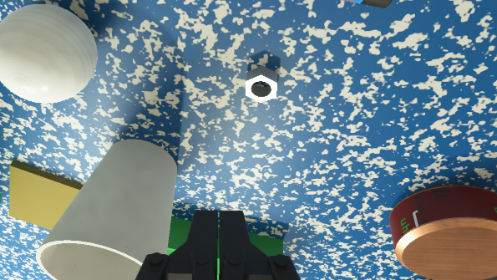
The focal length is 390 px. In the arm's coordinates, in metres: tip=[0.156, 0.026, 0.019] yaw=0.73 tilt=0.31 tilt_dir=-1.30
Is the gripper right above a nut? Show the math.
Nut: at (258, 90)
Going straight down, the gripper lands at: (247, 63)
Error right in the image ≈ 0.009 m
Error up in the image ≈ -0.017 m
Image right, in the arm's axes = (cos(yaw), sin(yaw)) = (cos(0.73), sin(0.73)) = (0.745, 0.667)
Image up, in the arm's axes = (-sin(yaw), cos(yaw)) = (-0.667, 0.745)
Move = error right · image right + error up · image up = 0.009 · (0.745, 0.667) + (-0.017) · (-0.667, 0.745) = (0.018, -0.007) m
Target = tip + move = (0.156, 0.026) + (0.018, -0.007) = (0.174, 0.019) m
Distance to move = √(0.018² + (-0.007)²) = 0.019 m
Lined up (within 0.02 m)? 0.019 < 0.02, so yes
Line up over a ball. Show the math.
Ball: at (43, 53)
Going straight down, the gripper lands at: (247, 63)
Error right in the image ≈ -0.101 m
Error up in the image ≈ 0.028 m
Image right, in the arm's axes = (cos(yaw), sin(yaw)) = (cos(0.73), sin(0.73)) = (0.745, 0.667)
Image up, in the arm's axes = (-sin(yaw), cos(yaw)) = (-0.667, 0.745)
Move = error right · image right + error up · image up = -0.101 · (0.745, 0.667) + 0.028 · (-0.667, 0.745) = (-0.094, -0.047) m
Target = tip + move = (0.156, 0.026) + (-0.094, -0.047) = (0.062, -0.021) m
Distance to move = √((-0.094)² + (-0.047)²) = 0.105 m
Lined up before the move (within 0.02 m)? 0.105 ≥ 0.02, so no
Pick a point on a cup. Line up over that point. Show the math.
Cup: at (114, 222)
Going straight down, the gripper lands at: (247, 63)
Error right in the image ≈ -0.070 m
Error up in the image ≈ -0.074 m
Image right, in the arm's axes = (cos(yaw), sin(yaw)) = (cos(0.73), sin(0.73)) = (0.745, 0.667)
Image up, in the arm's axes = (-sin(yaw), cos(yaw)) = (-0.667, 0.745)
Move = error right · image right + error up · image up = -0.070 · (0.745, 0.667) + (-0.074) · (-0.667, 0.745) = (-0.003, -0.102) m
Target = tip + move = (0.156, 0.026) + (-0.003, -0.102) = (0.153, -0.076) m
Distance to move = √((-0.003)² + (-0.102)²) = 0.102 m
Lined up before the move (within 0.02 m)? 0.102 ≥ 0.02, so no
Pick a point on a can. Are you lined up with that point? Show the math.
Can: at (457, 233)
Going straight down, the gripper lands at: (247, 63)
Error right in the image ≈ 0.152 m
Error up in the image ≈ -0.099 m
Image right, in the arm's axes = (cos(yaw), sin(yaw)) = (cos(0.73), sin(0.73)) = (0.745, 0.667)
Image up, in the arm's axes = (-sin(yaw), cos(yaw)) = (-0.667, 0.745)
Move = error right · image right + error up · image up = 0.152 · (0.745, 0.667) + (-0.099) · (-0.667, 0.745) = (0.179, 0.028) m
Target = tip + move = (0.156, 0.026) + (0.179, 0.028) = (0.335, 0.054) m
Distance to move = √(0.179² + 0.028²) = 0.181 m
Lined up (within 0.02 m)? 0.181 ≥ 0.02, so no
